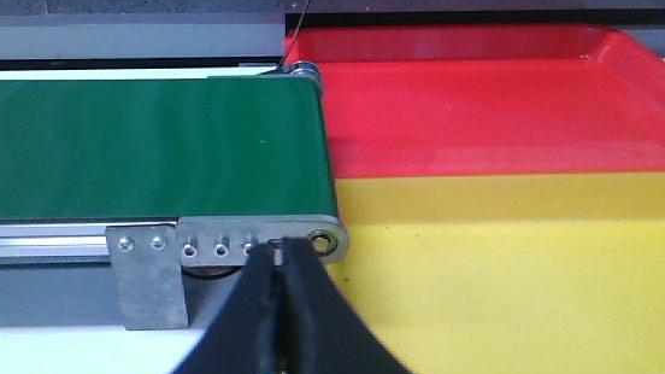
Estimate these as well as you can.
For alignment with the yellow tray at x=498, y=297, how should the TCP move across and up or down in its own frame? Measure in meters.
Move the gripper 0.117 m right and 0.131 m down.
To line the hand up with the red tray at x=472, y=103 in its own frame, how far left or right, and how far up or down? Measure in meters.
The sideways and vertical offset from the gripper's axis to the red tray at x=472, y=103 is 0.165 m right and 0.091 m down.
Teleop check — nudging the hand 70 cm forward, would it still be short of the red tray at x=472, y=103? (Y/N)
N
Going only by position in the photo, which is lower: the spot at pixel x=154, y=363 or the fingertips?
In the photo, the spot at pixel x=154, y=363 appears lower than the fingertips.
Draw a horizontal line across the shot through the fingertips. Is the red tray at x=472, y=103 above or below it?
The red tray at x=472, y=103 appears above the fingertips in the shot.
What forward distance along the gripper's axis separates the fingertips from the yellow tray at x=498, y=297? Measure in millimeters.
It's 176 mm.
